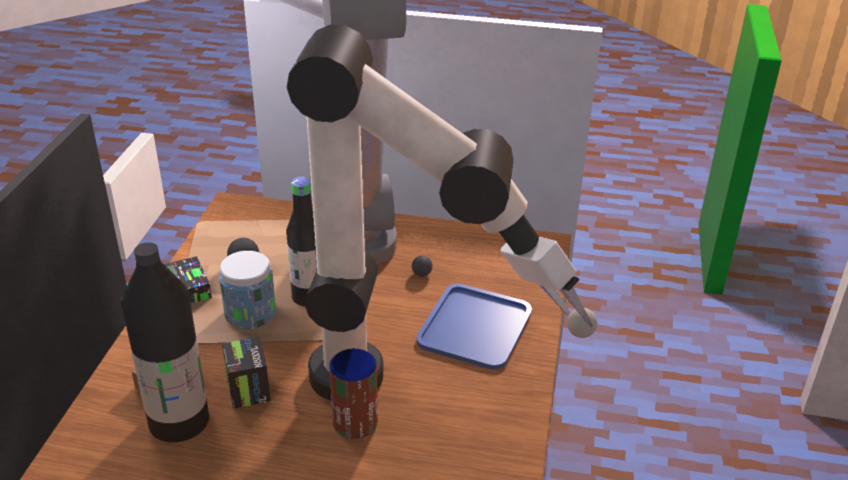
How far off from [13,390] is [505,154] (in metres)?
1.052

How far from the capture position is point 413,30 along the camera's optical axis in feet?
6.248

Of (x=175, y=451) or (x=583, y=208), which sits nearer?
(x=175, y=451)

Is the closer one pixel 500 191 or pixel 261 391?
pixel 500 191

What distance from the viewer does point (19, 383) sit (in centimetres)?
173.0

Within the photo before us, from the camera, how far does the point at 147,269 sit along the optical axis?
1212 millimetres

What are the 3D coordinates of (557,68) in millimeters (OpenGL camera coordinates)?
(267, 343, -1892)

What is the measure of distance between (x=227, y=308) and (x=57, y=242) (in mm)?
471

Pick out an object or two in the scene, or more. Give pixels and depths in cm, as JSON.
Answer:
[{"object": "ball", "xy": [422, 266], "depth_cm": 165.6}, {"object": "bottle", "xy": [164, 349], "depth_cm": 125.6}]

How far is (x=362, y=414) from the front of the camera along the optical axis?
1.338 meters

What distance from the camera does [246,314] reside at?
1531mm

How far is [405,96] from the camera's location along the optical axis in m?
1.176

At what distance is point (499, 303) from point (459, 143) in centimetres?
49.4

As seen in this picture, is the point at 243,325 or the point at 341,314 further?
the point at 243,325

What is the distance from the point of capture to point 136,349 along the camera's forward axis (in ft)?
4.148

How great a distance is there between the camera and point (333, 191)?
4.040 ft

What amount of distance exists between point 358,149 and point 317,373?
0.387 meters

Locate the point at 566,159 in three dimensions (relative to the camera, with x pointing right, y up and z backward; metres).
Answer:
(0.302, 0.170, -2.006)
